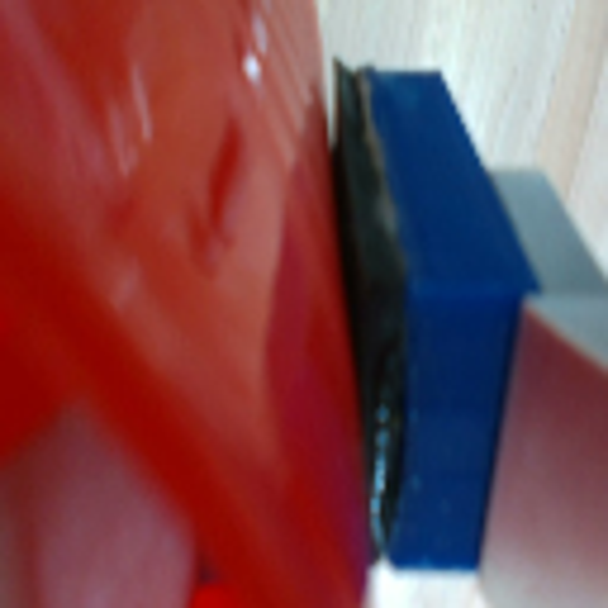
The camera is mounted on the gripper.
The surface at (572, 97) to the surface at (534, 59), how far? approximately 0.037 meters
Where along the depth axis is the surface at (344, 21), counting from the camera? approximately 0.411 meters
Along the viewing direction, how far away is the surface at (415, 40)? approximately 0.416 meters
